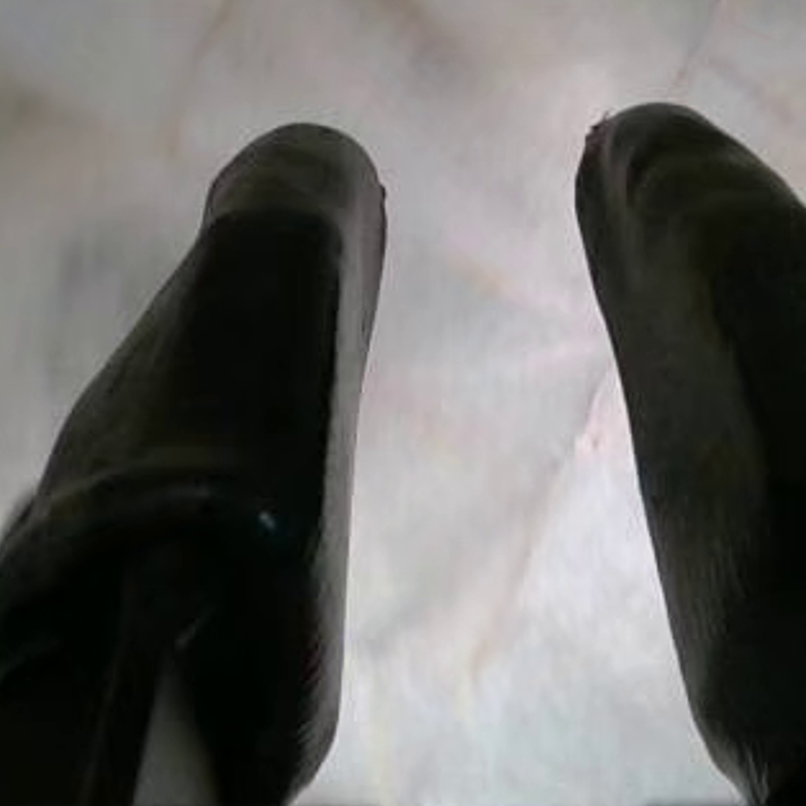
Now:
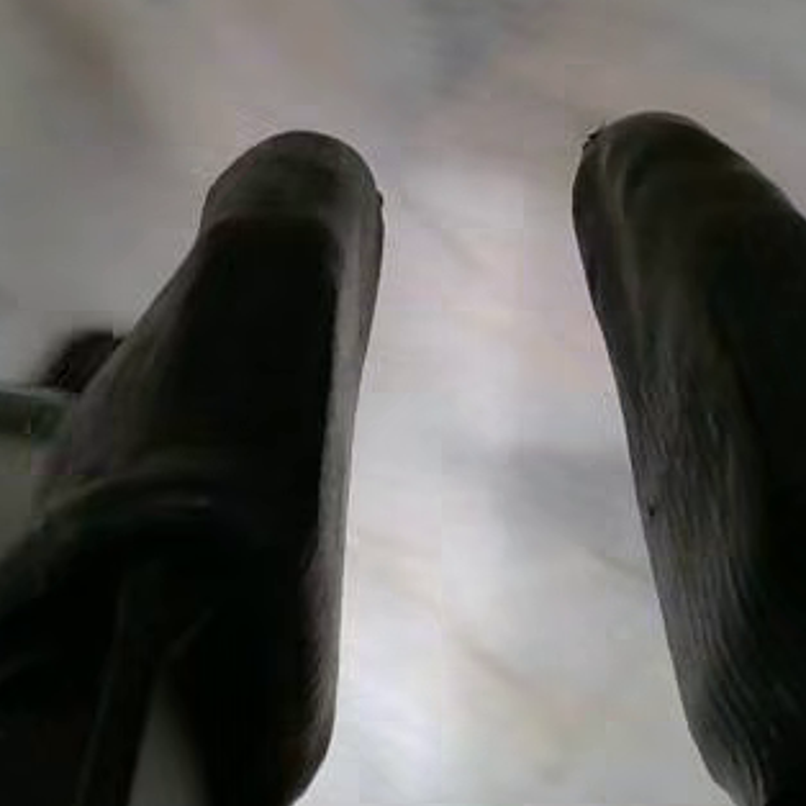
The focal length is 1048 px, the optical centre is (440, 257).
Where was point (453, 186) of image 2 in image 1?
[758, 42]
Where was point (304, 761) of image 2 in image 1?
on the gripper
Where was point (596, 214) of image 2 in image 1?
on the gripper
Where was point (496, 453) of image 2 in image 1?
out of view
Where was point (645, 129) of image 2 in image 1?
on the gripper
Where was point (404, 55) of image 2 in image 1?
out of view
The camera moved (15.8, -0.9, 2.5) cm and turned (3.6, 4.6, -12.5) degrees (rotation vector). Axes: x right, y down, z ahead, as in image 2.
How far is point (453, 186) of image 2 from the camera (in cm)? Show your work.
Same point in image 1: (758, 42)
Lens distortion: small
Without the rotation = (758, 42) rotated by (-3.6, -4.6, 12.5) degrees = (697, 176)
Parallax in x = 697 - 453 = 244 px
Pixels from centre = 697 - 440 = 257 px
Depth = (focal length · move right - pixels from centre · move ahead) / parallax = (1048 · 15.8 - 257 · 2.5) / 244 = (16558.4 - 642.5) / 244 = 15915.9 / 244 = 65.2 cm
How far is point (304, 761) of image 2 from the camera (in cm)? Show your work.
Same point in image 1: it moves with the camera, so can't triangulate
Depth ≈ 9.4 cm
